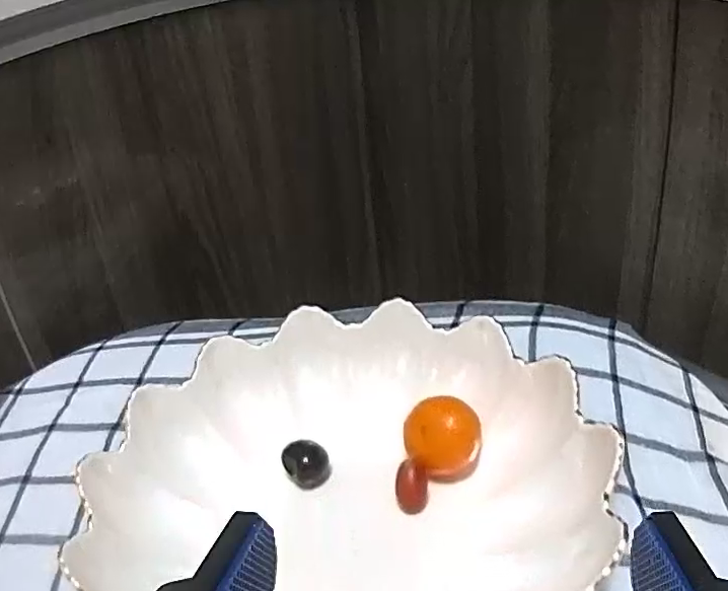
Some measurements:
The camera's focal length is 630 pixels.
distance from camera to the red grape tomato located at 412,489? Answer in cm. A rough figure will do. about 33 centimetres
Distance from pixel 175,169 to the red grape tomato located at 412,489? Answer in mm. about 418 millimetres
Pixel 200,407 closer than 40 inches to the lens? yes
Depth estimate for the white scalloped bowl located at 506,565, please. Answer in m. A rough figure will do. about 0.29 metres
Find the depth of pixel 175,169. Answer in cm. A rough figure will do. about 60 centimetres
